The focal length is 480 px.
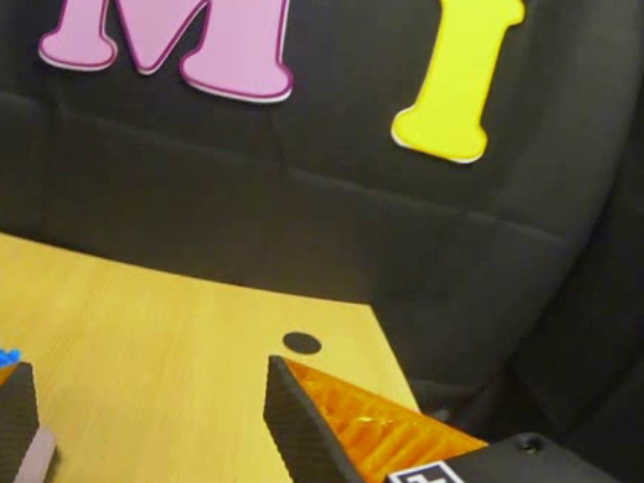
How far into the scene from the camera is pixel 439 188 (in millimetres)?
671

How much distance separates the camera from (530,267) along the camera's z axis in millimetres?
777

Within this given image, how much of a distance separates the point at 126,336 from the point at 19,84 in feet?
1.318

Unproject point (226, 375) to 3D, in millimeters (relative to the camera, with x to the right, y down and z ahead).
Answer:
(-92, 164, 483)

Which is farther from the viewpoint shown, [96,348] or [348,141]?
[348,141]

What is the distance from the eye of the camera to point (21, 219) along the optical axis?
0.577 meters

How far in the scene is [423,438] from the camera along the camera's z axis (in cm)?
10.8

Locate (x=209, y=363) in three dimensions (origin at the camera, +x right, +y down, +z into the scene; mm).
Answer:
(-114, 153, 491)

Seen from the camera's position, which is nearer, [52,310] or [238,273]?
[52,310]

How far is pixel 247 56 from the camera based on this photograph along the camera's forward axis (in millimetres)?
531

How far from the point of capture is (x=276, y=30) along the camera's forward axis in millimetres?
525

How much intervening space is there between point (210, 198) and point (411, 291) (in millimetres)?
359

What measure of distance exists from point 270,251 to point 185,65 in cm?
31.1

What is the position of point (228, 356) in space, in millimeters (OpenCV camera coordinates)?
(-98, 149, 518)

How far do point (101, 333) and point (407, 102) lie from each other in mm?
501

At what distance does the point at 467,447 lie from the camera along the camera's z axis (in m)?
0.103

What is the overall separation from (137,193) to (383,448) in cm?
56.7

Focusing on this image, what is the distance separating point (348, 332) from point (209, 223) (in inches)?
10.27

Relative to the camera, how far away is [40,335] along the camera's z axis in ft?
1.378

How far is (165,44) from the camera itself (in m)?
0.503
